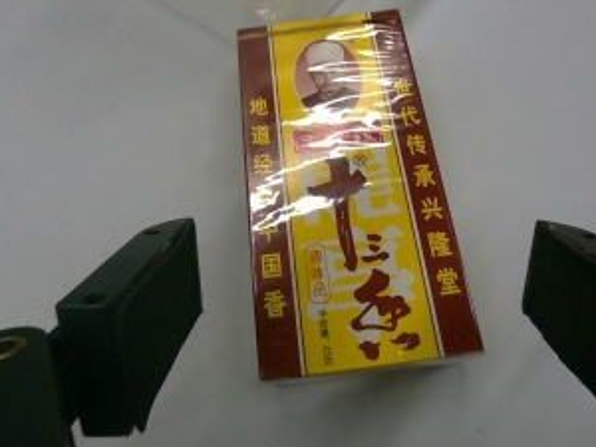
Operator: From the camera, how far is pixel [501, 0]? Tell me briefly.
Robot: 0.18 meters.
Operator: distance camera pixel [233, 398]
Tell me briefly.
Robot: 0.14 meters from the camera.
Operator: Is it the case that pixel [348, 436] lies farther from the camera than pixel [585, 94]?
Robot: no
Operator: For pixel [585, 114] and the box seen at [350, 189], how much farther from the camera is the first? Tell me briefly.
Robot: About 0.03 meters further away.
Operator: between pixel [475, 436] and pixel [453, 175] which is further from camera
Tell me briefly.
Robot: The farther one is pixel [453, 175].
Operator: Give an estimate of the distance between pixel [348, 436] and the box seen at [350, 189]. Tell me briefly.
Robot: It's about 0.07 meters.
